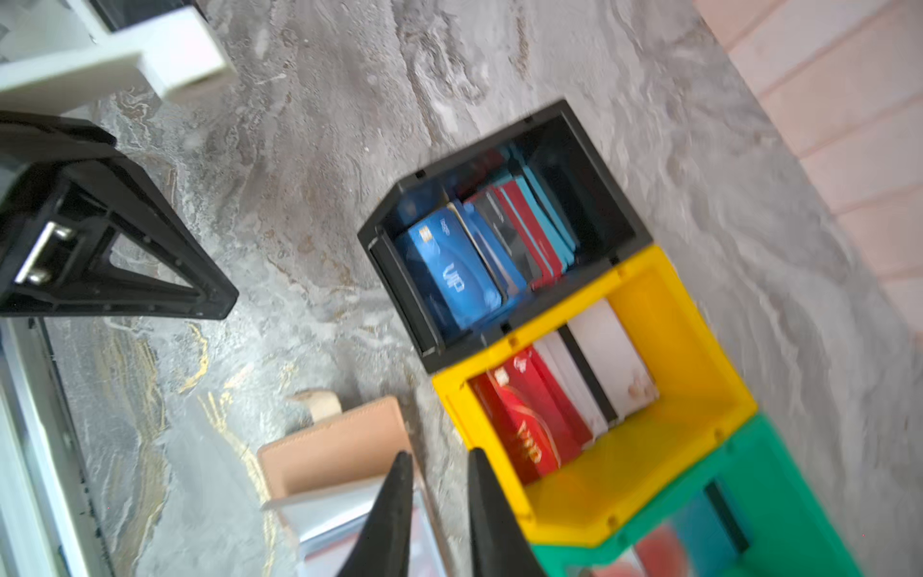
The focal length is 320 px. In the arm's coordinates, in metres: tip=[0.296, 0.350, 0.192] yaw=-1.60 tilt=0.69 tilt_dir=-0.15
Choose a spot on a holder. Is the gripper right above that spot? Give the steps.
Holder: pixel (334, 450)
Going straight down, the gripper lands at: (424, 400)
Gap right in the picture ≈ -0.066 m
Gap up in the picture ≈ -0.031 m
Picture right, in the arm's axes = (cos(yaw), sin(yaw)) = (cos(-1.60), sin(-1.60)) = (-0.029, -1.000)
Picture up, in the arm's axes = (-sin(yaw), cos(yaw)) = (1.000, -0.029)
Move = gap right × picture right + gap up × picture up = -0.066 × (-0.029, -1.000) + (-0.031) × (1.000, -0.029) = (-0.029, 0.067) m
Target = tip + move = (0.296, 0.350) + (-0.029, 0.067) = (0.267, 0.417) m
Distance to move = √((-0.029)² + 0.067²) = 0.073 m
Lined up (within 0.02 m)? 0.073 ≥ 0.02, so no
